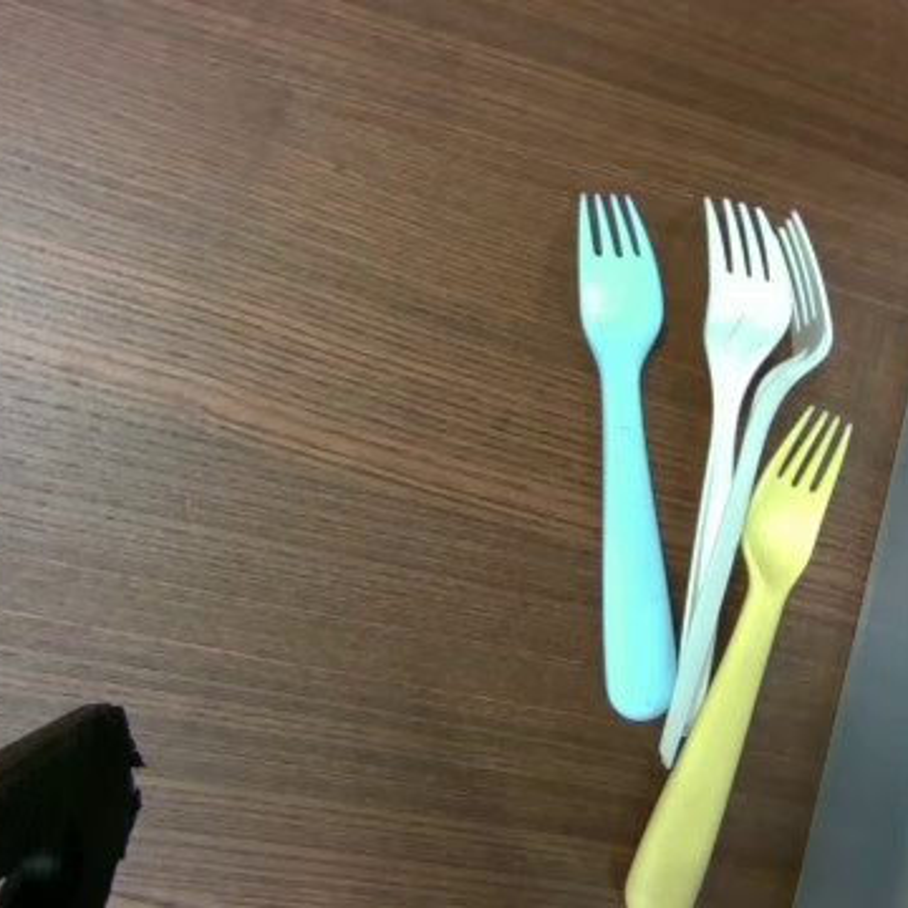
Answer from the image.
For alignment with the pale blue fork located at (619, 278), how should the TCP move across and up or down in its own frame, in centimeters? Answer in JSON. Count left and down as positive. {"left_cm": -2.7, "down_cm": -1.3}
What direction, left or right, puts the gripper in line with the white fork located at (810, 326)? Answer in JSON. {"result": "right"}
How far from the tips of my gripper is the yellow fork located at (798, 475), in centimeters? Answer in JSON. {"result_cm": 18.7}
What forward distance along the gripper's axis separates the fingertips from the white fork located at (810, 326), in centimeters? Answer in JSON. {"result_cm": 17.1}
